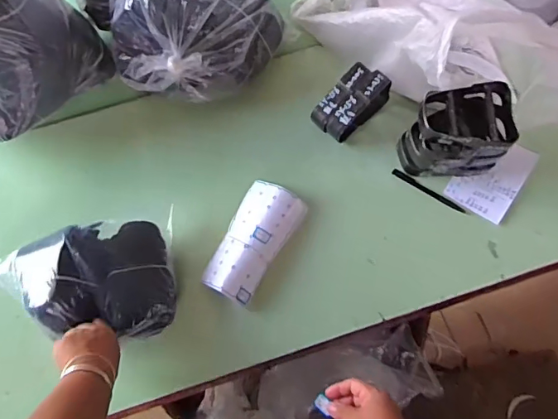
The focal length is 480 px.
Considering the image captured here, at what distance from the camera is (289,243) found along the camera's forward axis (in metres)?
0.81

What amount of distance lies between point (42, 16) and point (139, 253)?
1.312 feet

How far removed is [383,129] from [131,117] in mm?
479

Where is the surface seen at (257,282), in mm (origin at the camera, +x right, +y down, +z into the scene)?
(-34, 118, 779)

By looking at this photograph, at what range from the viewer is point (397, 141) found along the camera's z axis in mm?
866

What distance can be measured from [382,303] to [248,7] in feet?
1.81

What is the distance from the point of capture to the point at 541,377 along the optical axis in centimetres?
130.8

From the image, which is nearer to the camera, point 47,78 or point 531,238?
point 47,78

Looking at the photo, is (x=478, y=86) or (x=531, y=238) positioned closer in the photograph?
(x=478, y=86)

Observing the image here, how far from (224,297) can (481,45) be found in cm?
68.7

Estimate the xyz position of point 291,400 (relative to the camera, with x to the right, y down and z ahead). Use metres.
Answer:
(0.021, 0.339, 0.868)

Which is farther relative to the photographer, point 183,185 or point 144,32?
point 183,185

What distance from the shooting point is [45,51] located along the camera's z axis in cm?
70.1

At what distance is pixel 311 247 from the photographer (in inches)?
31.53

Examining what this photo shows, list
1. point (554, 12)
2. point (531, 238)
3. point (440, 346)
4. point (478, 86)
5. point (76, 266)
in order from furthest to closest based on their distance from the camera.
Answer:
point (554, 12) → point (440, 346) → point (531, 238) → point (478, 86) → point (76, 266)

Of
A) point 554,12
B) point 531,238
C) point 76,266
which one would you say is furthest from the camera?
point 554,12

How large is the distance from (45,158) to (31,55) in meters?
0.23

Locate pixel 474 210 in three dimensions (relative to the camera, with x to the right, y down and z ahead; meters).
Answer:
(0.332, 0.002, 0.837)

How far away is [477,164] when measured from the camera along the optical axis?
81.8 cm

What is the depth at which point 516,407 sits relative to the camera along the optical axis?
1286 mm

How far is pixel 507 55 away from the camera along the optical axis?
895 millimetres

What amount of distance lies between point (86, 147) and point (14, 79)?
0.664 ft

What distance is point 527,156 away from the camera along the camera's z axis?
2.828ft
